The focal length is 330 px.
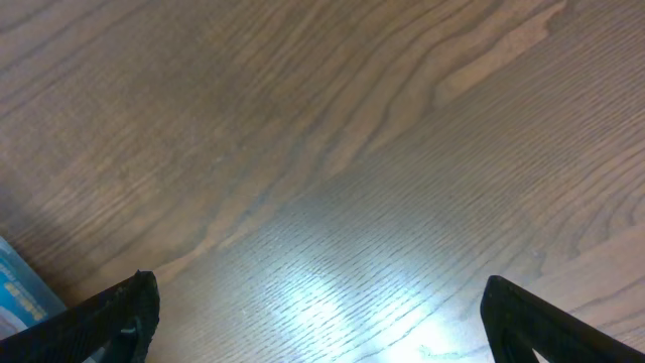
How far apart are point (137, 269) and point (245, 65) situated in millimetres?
207

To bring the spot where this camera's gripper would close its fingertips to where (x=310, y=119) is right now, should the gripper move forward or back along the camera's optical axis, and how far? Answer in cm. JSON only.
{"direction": "forward", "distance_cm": 17.3}

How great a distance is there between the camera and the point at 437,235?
0.936ft

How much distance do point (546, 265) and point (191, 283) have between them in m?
0.320

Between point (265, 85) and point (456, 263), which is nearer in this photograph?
point (265, 85)

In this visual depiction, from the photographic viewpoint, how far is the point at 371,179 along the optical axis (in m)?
0.277

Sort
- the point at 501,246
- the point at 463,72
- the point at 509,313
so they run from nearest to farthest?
the point at 509,313 → the point at 463,72 → the point at 501,246

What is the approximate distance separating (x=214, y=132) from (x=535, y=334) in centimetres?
25.2

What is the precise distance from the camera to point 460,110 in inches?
10.41

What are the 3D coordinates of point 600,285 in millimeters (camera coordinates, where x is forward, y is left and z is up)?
(292, -253, -95)

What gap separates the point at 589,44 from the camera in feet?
0.830

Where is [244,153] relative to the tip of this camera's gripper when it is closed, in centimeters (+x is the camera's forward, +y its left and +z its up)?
(17.9, 6.3, 5.7)

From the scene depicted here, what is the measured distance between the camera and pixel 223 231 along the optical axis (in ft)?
0.944

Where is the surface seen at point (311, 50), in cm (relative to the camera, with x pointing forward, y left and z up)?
(25.8, 0.6, 10.2)

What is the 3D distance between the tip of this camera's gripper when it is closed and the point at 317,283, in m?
0.210

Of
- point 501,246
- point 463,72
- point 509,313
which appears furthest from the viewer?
point 501,246

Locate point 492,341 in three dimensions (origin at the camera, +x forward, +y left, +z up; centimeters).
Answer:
(9.0, -4.8, -4.5)

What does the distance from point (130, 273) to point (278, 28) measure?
0.252m

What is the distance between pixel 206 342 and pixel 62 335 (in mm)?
284

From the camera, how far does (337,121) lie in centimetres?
26.8

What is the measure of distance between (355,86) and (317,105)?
3.3 centimetres

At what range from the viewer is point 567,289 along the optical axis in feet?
0.962

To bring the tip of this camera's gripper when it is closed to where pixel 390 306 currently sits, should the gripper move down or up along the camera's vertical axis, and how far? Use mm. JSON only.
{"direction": "down", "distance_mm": 81}

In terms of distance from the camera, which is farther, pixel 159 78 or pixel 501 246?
pixel 501 246

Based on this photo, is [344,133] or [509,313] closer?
[509,313]

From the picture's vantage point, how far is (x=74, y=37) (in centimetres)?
25.9

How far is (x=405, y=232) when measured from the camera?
28.5 cm
